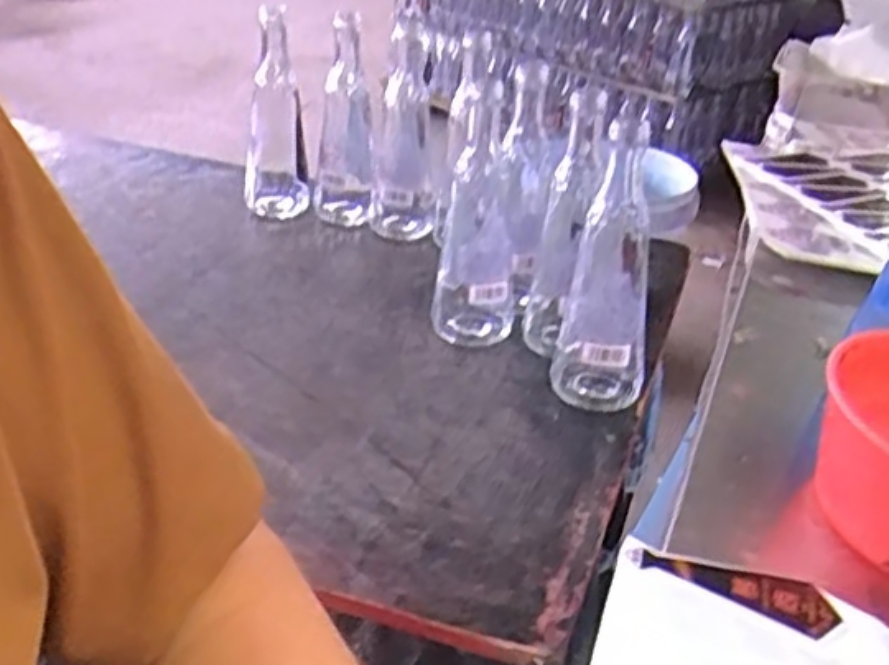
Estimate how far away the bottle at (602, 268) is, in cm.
67.4
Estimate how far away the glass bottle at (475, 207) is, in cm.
74.5
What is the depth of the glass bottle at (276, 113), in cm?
95.5
